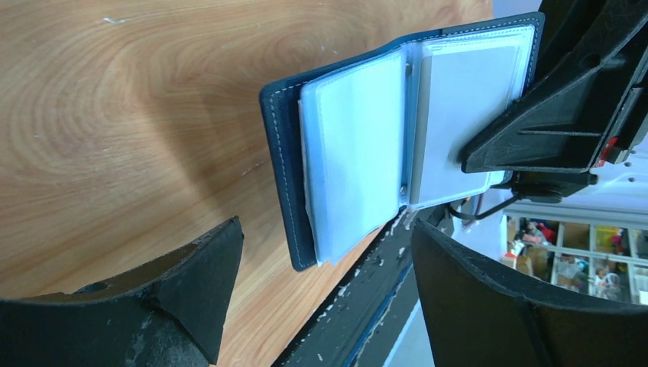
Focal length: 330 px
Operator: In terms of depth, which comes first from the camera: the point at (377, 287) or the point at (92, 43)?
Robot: the point at (92, 43)
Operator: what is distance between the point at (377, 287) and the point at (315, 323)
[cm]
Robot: 9.1 cm
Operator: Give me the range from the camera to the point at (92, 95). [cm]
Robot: 12.1 cm
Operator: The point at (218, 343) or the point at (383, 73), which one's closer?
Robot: the point at (218, 343)
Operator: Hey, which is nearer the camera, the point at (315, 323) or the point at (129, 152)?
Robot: the point at (129, 152)
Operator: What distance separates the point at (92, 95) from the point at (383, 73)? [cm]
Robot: 11.5 cm
